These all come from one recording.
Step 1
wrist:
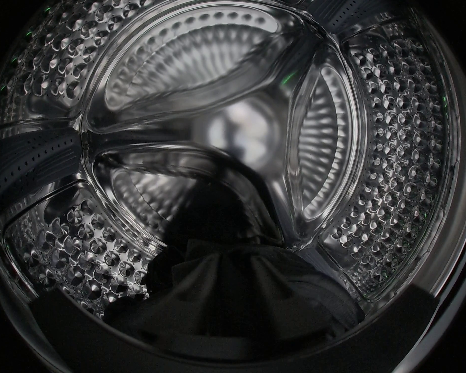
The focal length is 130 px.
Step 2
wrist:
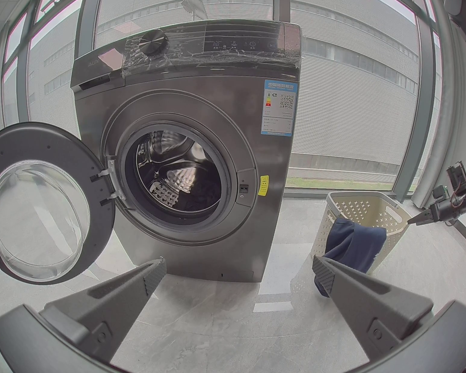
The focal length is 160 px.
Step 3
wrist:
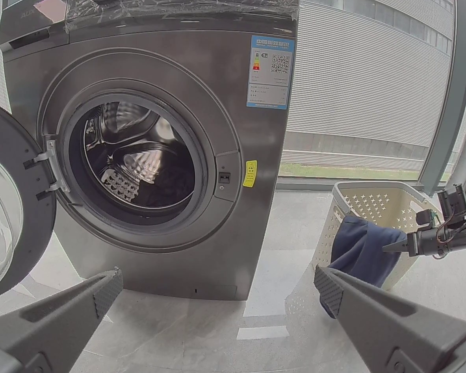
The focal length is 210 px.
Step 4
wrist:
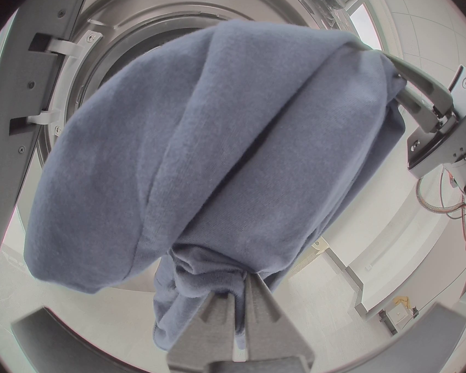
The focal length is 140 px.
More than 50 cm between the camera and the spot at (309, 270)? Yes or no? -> Yes.
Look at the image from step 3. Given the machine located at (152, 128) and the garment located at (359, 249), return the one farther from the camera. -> machine
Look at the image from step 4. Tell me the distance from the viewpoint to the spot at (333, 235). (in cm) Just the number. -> 176.4
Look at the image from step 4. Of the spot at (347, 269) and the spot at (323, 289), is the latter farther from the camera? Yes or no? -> No.
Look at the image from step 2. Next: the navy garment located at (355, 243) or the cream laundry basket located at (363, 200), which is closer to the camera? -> navy garment
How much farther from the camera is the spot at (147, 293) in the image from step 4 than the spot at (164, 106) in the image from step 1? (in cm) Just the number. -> 20.2
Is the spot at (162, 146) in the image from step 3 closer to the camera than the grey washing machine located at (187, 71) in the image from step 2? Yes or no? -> No.
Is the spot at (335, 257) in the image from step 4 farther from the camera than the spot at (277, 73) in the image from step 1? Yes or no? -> Yes.
